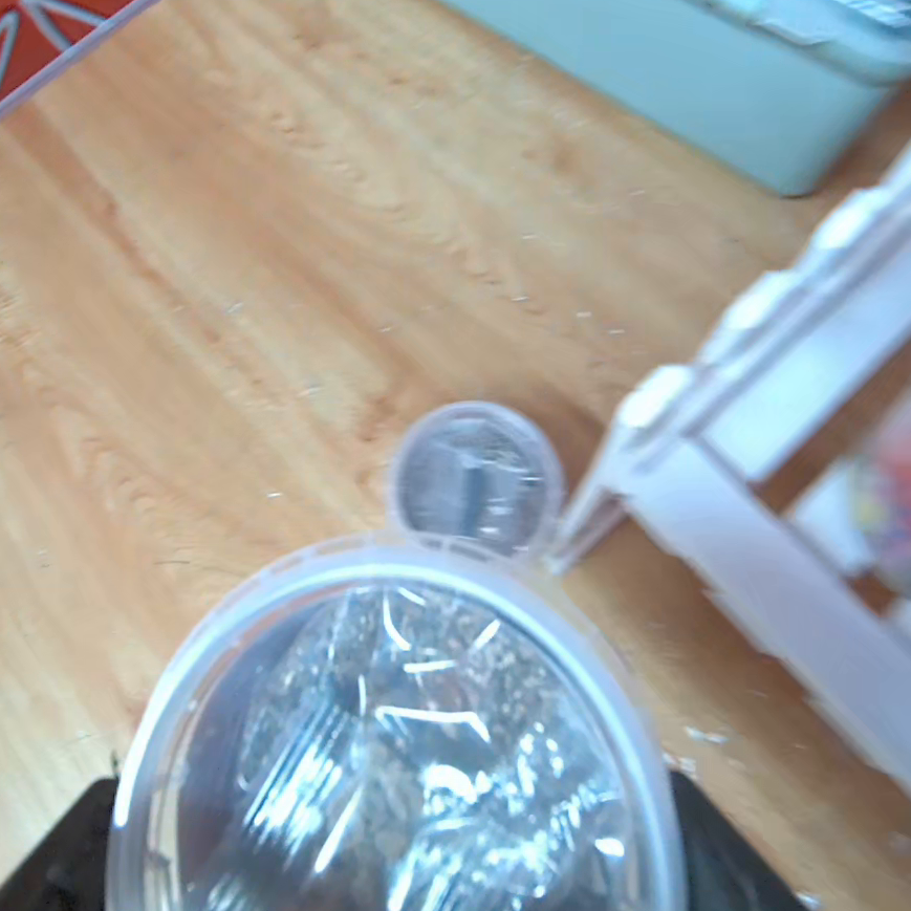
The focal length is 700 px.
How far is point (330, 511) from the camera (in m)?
0.34
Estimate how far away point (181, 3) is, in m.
0.49
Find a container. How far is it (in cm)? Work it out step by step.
Pixel: (399, 841)
Edges: (117, 796), (669, 796)
Apparent span = 669 - 117 = 552 px
Real span ≈ 6.1 cm
Distance = focal length · real span / apparent span = 700 · 6.1 / 552 = 7.7 cm
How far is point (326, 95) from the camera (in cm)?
44.7
